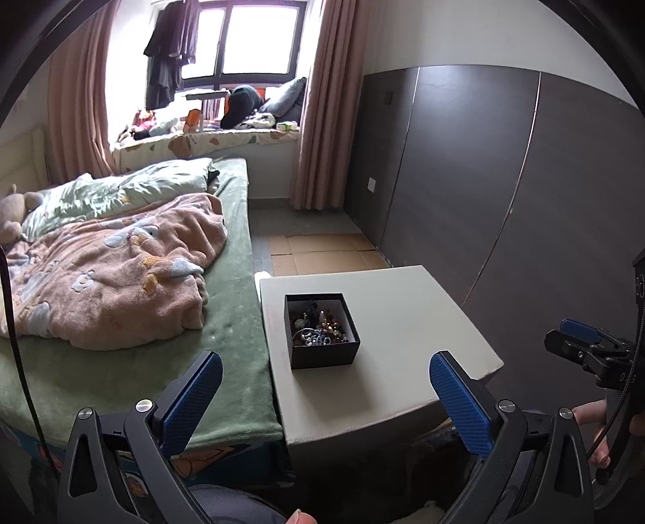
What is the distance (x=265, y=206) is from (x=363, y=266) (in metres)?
0.986

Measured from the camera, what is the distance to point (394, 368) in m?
0.392

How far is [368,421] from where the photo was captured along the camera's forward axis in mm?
310

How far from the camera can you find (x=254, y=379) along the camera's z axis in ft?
1.123

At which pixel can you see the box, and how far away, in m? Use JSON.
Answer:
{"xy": [321, 331], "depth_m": 0.401}

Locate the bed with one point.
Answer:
(226,363)

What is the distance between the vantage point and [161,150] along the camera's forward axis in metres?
1.341

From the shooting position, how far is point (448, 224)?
96.0 cm

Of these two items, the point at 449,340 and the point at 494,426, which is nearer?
the point at 494,426

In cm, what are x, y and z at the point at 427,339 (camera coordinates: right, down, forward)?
(20.2, 11.7, 44.9)

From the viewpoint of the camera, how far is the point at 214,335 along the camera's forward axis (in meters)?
0.395

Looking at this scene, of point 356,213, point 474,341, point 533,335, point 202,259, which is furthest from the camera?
point 356,213

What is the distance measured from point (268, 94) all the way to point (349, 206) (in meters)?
1.524

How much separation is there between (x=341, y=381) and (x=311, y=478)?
44.5cm

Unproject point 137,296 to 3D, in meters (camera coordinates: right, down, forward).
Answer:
(-0.312, 0.026, 0.329)

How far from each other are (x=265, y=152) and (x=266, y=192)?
33.0 centimetres

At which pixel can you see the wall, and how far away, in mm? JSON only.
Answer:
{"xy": [524, 202], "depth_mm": 583}

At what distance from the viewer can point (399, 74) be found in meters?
1.031

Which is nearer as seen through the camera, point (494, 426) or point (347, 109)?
point (494, 426)

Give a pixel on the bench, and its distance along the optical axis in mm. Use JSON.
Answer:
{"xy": [407, 323], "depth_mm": 483}

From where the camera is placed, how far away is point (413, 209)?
3.899ft
